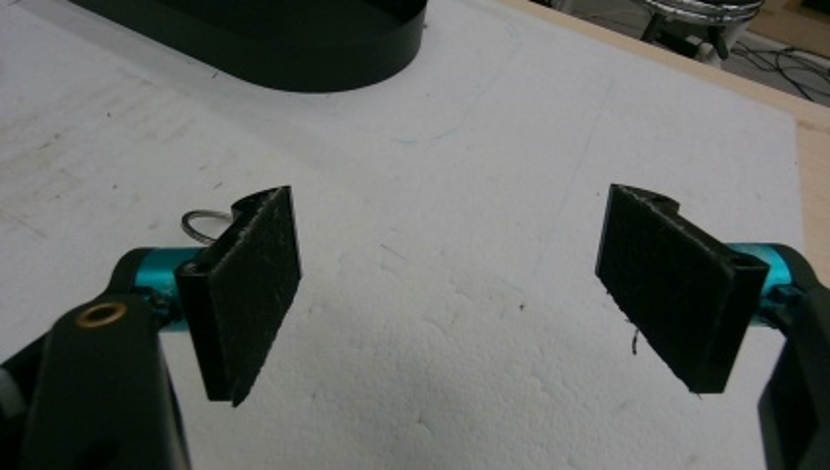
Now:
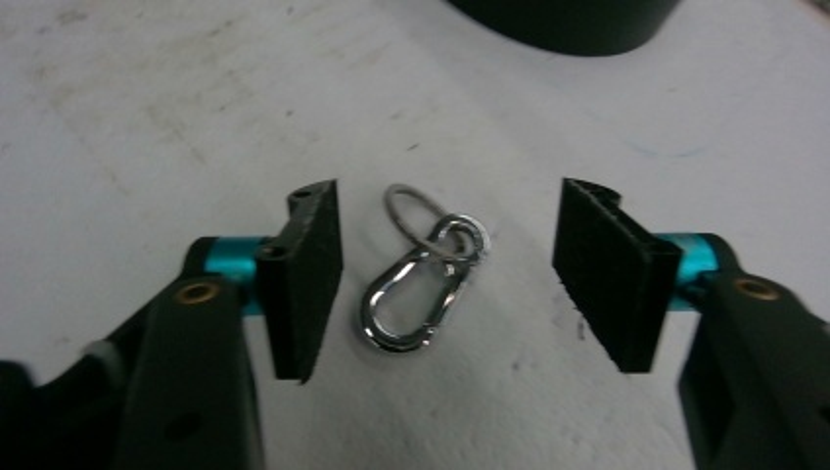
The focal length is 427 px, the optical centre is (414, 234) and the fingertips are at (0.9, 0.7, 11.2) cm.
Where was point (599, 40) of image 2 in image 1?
[366, 74]
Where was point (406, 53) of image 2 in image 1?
[208, 122]
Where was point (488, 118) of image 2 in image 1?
[278, 150]
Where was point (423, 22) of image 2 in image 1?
[221, 97]
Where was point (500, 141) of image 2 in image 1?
[288, 164]
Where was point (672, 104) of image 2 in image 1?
[429, 105]
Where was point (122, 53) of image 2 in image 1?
out of view
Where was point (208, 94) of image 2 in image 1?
[44, 189]
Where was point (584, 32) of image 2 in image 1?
[352, 72]
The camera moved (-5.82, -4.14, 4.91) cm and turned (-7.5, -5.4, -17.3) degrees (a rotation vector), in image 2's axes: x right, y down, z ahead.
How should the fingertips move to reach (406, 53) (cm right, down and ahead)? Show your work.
In image 1: (208, 122)
Lens distortion: small
Without the rotation = (208, 122) rotated by (7.5, 5.4, 17.3) degrees = (297, 14)
Disparity in x = 297 − 406 = -109 px
Pixels from centre = 297 − 414 = -117 px
Depth = (focal length × move right − pixels from centre × move ahead) ÷ disparity = (427 × (-5.82) − (-117) × 4.91) ÷ (-109) = (-2485.14 − (-574.47)) ÷ (-109) = -1910.67 ÷ (-109) = 17.5 cm
Right of the camera = (x − centre x) × depth ÷ focal length = (406 − 414) × 17.5 ÷ 427 = -0.3 cm
Down from the camera = (y − centre y) × depth ÷ focal length = (53 − 234) × 17.5 ÷ 427 = -7.4 cm
From the fingertips = (right, down, depth) − fingertips = (-0.3, -7.4, 17.5) − (0.9, 0.7, 11.2) = (-1.2, -8.1, 6.3) cm
Between the fingers? no
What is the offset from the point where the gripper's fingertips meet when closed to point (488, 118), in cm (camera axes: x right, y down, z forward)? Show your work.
In image 1: (278, 150)
Lens distortion: small
Without the rotation = (278, 150) rotated by (7.5, 5.4, 17.3) degrees = (356, 62)
Disparity in x = 356 − 488 = -132 px
Pixels from centre = 356 − 414 = -58 px
Depth = (focal length × move right − pixels from centre × move ahead) ÷ disparity = (427 × (-5.82) − (-58) × 4.91) ÷ (-132) = (-2485.14 − (-284.78)) ÷ (-132) = -2200.36 ÷ (-132) = 16.7 cm
Right of the camera = (x − centre x) × depth ÷ focal length = (488 − 414) × 16.7 ÷ 427 = 2.9 cm
Down from the camera = (y − centre y) × depth ÷ focal length = (118 − 234) × 16.7 ÷ 427 = -4.5 cm
From the fingertips = (right, down, depth) − fingertips = (2.9, -4.5, 16.7) − (0.9, 0.7, 11.2) = (2.0, -5.2, 5.5) cm
Between the fingers? no
